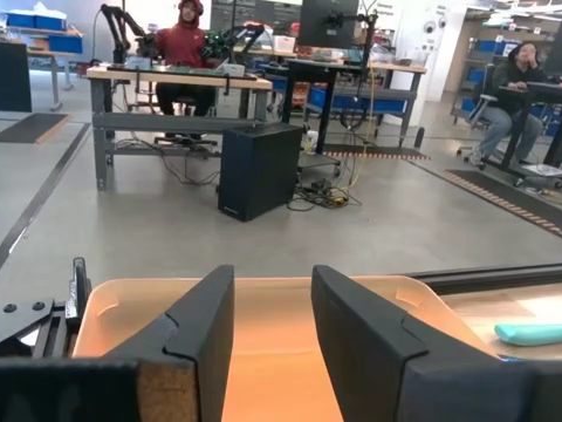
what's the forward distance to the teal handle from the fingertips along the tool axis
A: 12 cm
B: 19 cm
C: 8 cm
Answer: B: 19 cm
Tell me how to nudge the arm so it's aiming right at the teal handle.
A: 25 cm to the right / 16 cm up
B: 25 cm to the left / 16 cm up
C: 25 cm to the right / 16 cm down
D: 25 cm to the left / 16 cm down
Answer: C: 25 cm to the right / 16 cm down
